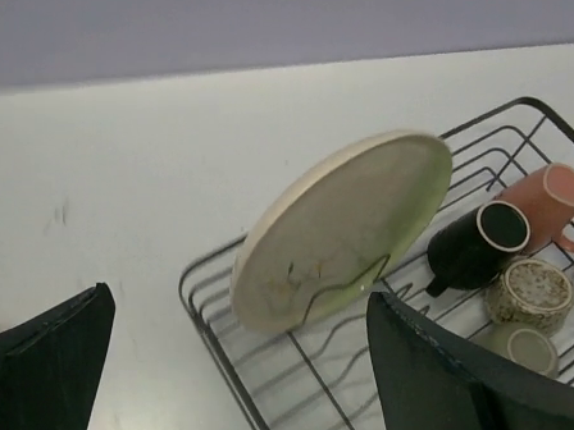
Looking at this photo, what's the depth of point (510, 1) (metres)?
0.643 m

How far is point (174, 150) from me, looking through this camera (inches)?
22.2 in

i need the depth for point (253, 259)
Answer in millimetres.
337 mm

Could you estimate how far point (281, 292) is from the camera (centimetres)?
40.7 cm

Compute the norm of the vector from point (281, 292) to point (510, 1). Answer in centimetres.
49.0 cm

